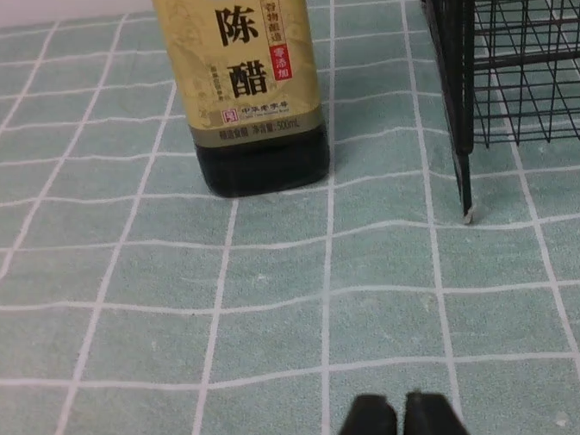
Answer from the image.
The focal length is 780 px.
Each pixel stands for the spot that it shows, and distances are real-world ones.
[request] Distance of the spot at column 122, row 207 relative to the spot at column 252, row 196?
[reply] around 64mm
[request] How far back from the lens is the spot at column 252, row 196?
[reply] around 392mm
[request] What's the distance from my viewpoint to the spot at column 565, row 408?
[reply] around 267mm
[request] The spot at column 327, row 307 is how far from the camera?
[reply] around 324mm
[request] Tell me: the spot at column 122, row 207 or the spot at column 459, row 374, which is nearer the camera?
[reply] the spot at column 459, row 374
